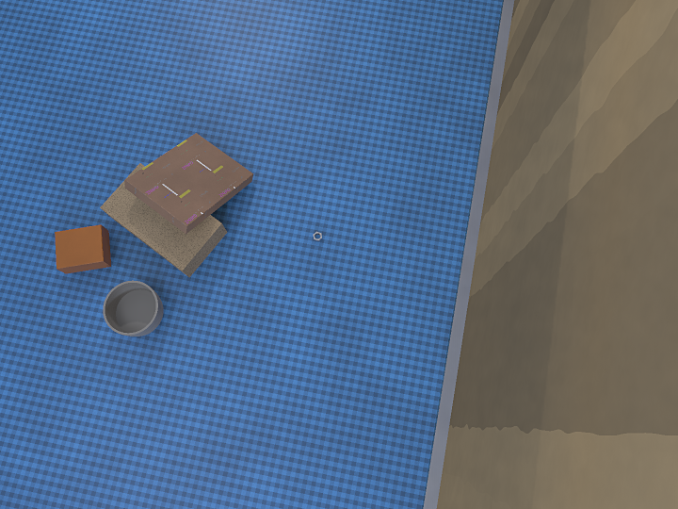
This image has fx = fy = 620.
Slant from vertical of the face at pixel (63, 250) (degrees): 90
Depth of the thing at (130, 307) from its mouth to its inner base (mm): 27
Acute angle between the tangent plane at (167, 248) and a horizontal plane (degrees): 0
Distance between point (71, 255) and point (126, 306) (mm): 82
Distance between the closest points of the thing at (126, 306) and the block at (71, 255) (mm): 34
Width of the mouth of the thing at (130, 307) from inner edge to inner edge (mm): 55
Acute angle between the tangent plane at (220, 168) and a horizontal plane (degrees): 27
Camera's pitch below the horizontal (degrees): 75
